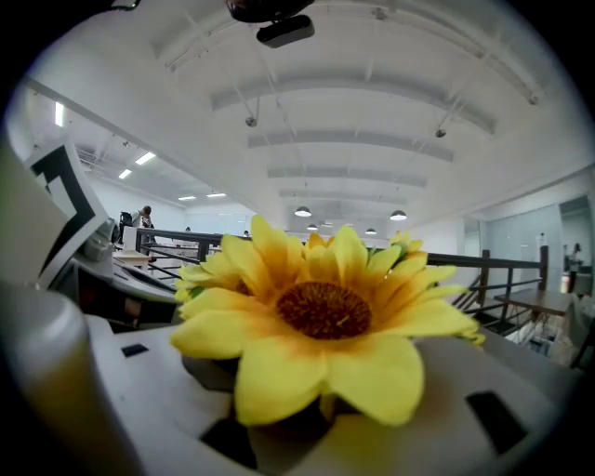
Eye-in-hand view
Which has more distance from the camera: point 372,189 or point 368,166? Answer in a sentence.
Looking at point 368,166 and point 372,189, the one further back is point 372,189.

Which has more distance from the camera: point 325,121 or point 336,185? Answer in a sentence.
Looking at point 336,185 and point 325,121, the one further back is point 336,185.

Let me know the depth of point 348,152. Give it in m. No need to be exact. Answer in a sentence.
Point 348,152 sits 3.1 m from the camera.

How far back from the lens is point 389,172? Give it in m. No need to be exact. Answer in a sentence.
The distance between the lens and point 389,172 is 3.5 m.

How far is point 372,189 away from point 336,185? Give it in m. No need to be exact. Answer in a sentence.
Going straight from point 372,189 to point 336,185 covers 1.2 m.

Give me the direct distance from point 407,165 to point 325,121. Give it in m. No need to be exact. Answer in a sentence.
distance from point 407,165 to point 325,121 is roughly 2.5 m

